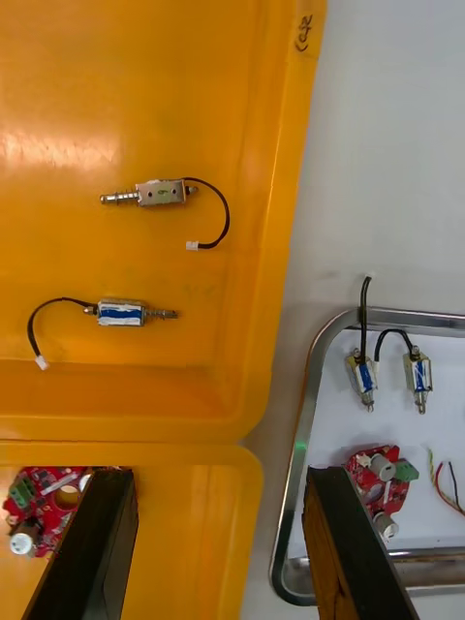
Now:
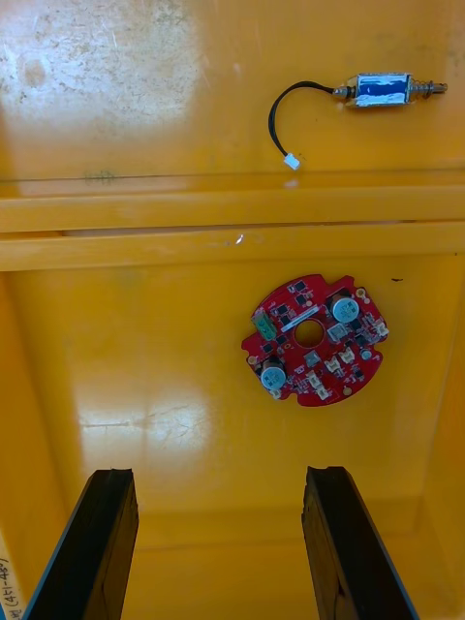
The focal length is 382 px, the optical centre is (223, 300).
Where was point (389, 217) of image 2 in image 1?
[85, 439]
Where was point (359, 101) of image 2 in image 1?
[101, 321]
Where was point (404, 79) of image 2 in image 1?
[139, 308]
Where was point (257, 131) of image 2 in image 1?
[22, 328]
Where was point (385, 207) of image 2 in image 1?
[81, 432]
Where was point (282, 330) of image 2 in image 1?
[42, 493]
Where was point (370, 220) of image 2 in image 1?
[69, 440]
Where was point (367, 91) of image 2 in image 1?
[108, 314]
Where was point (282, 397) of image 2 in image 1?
[39, 555]
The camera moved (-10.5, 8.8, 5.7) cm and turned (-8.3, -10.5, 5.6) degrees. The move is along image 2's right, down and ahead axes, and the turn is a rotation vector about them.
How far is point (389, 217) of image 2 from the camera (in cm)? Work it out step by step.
In image 1: (85, 439)
Lens distortion: small
With the camera's turn undone = (85, 439) rotated by (8.3, 10.5, -5.6) degrees = (174, 383)
Disparity in x = 174 - 389 = -215 px
Pixels from centre = 174 - 223 = -49 px
Depth = (focal length * move right - pixels from centre * move ahead) / disparity = (382 * (-10.5) - (-49) * 5.7) / (-215) = (-4011 - (-279.3)) / (-215) = -3731.7 / (-215) = 17.4 cm
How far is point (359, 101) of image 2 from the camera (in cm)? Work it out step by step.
In image 1: (101, 321)
Lens distortion: small
With the camera's turn undone = (101, 321) rotated by (8.3, 10.5, -5.6) degrees = (174, 274)
Disparity in x = 174 - 359 = -185 px
Pixels from centre = 174 - 223 = -49 px
Depth = (focal length * move right - pixels from centre * move ahead) / disparity = (382 * (-10.5) - (-49) * 5.7) / (-185) = (-4011 - (-279.3)) / (-185) = -3731.7 / (-185) = 20.2 cm
